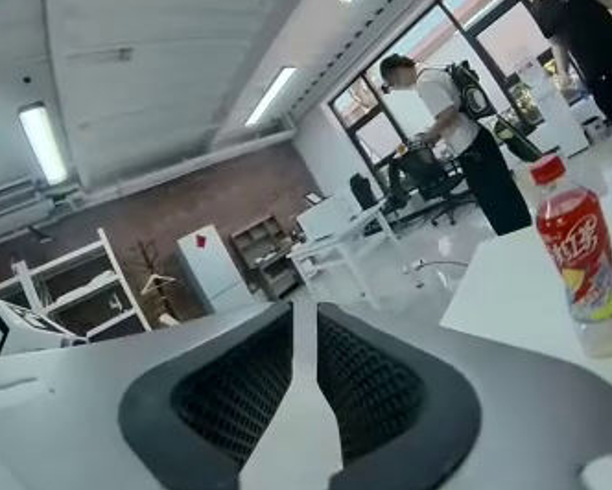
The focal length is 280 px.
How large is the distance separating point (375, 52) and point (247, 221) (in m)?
3.507

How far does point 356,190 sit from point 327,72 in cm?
219.0

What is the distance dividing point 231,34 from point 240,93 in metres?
0.905

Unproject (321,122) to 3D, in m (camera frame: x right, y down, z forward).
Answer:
(0.303, -2.291, 4.881)

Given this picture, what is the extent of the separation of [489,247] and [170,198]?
4.281 meters

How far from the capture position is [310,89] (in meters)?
4.473

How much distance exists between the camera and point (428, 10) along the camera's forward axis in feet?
9.309

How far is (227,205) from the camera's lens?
453.6 cm

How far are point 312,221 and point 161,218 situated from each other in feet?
8.849

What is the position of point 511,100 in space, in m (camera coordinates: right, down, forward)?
(2.818, -1.764, 2.877)

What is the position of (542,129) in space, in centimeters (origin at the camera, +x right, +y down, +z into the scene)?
(299.7, -123.4, 264.3)

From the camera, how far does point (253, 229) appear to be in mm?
4614

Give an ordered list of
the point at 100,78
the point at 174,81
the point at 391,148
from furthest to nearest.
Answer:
the point at 391,148 > the point at 174,81 > the point at 100,78

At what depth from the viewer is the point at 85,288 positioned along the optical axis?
2680 mm

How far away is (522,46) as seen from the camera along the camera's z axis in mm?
2028

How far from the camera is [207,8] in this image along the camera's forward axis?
5.529 feet

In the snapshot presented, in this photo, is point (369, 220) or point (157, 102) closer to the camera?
point (369, 220)

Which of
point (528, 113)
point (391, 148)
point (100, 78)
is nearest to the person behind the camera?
point (100, 78)

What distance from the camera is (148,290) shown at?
325.0cm

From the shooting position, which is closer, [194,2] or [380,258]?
[194,2]

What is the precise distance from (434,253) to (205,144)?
3.738m

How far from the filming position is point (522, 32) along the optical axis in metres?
2.309

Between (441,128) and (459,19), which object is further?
(459,19)
